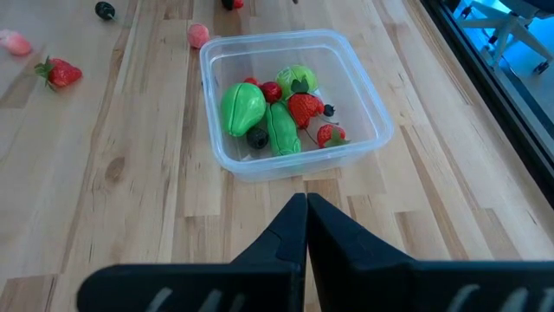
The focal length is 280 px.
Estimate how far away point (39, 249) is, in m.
0.250
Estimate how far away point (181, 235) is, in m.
0.268
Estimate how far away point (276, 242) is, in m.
0.067
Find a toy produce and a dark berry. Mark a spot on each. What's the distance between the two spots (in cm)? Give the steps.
Toy produce: pixel (243, 102), depth ≈ 30.2 cm
Dark berry: pixel (256, 135), depth ≈ 31.5 cm
Offset across the image ≈ 3.7 cm
Depth offset = 31.5 - 30.2 = 1.3 cm
Total distance = sqrt(offset across the image^2 + depth offset^2) = sqrt(3.7^2 + 1.3^2) = 3.9 cm
